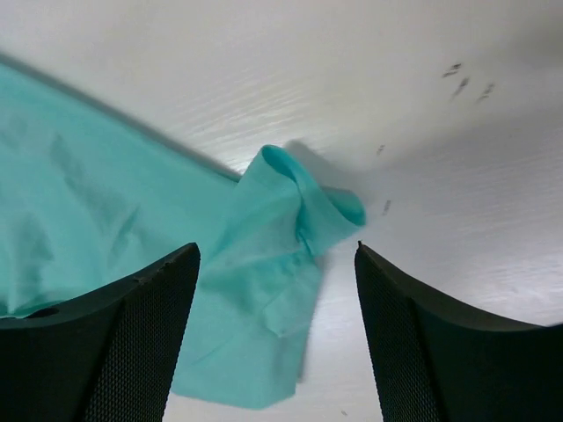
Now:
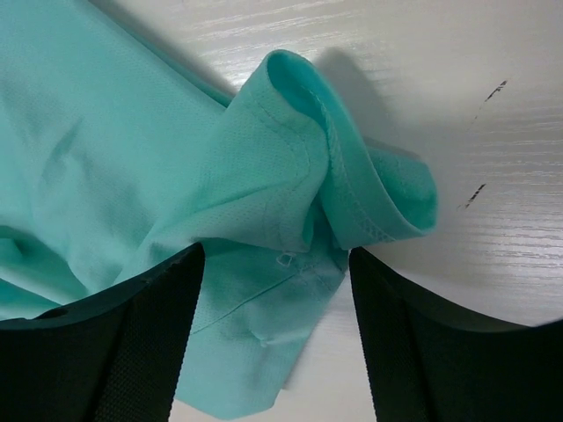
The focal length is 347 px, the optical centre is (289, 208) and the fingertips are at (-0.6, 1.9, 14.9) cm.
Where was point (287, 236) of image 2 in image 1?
[283, 254]
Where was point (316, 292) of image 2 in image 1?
[307, 291]
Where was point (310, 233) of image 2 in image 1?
[297, 248]
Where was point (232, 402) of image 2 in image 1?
[261, 393]
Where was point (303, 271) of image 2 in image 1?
[296, 277]
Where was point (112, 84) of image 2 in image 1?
[160, 181]
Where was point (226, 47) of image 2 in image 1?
[231, 149]
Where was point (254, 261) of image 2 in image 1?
[267, 274]
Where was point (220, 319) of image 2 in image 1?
[248, 324]
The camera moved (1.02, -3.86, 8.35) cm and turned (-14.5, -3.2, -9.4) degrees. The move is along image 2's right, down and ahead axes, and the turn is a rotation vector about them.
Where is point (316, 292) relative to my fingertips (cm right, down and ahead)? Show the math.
Match in image 1: (307, 291)
Lens distortion: small
Corrected for the turn = (307, 291) rotated by (14.5, 3.2, 9.4) degrees = (319, 205)
Disparity in y = 205 - 292 = -87 px
Pixels from centre = 205 - 208 = -3 px
Depth = (focal length × move down - pixels from centre × move ahead) / disparity = (347 × (-3.86) - (-3) × 8.35) / (-87) = (-1339.42 - (-25.05)) / (-87) = -1314.37 / (-87) = 15.1 cm
Right of the camera = (x - centre x) × depth / focal length = (316 - 289) × 15.1 / 347 = 1.2 cm
Down from the camera = (y - centre y) × depth / focal length = (292 - 208) × 15.1 / 347 = 3.7 cm
From the fingertips = (right, down, depth) - fingertips = (1.2, 3.7, 15.1) - (-0.6, 1.9, 14.9) = (1.8, 1.8, 0.2) cm
Would closing now pinch that exact spot? maybe
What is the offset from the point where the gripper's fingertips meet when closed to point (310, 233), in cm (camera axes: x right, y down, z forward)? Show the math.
Match in image 1: (297, 248)
Lens distortion: small
Corrected for the turn = (297, 248) rotated by (14.5, 3.2, 9.4) degrees = (317, 162)
Disparity in y = 162 - 233 = -71 px
Pixels from centre = 162 - 208 = -46 px
Depth = (focal length × move down - pixels from centre × move ahead) / disparity = (347 × (-3.86) - (-46) × 8.35) / (-71) = (-1339.42 - (-384.1)) / (-71) = -955.32 / (-71) = 13.5 cm
Right of the camera = (x - centre x) × depth / focal length = (310 - 289) × 13.5 / 347 = 0.8 cm
Down from the camera = (y - centre y) × depth / focal length = (233 - 208) × 13.5 / 347 = 1.0 cm
From the fingertips = (right, down, depth) - fingertips = (0.8, 1.0, 13.5) - (-0.6, 1.9, 14.9) = (1.4, -0.9, -1.4) cm
Would closing now pinch that exact spot? maybe
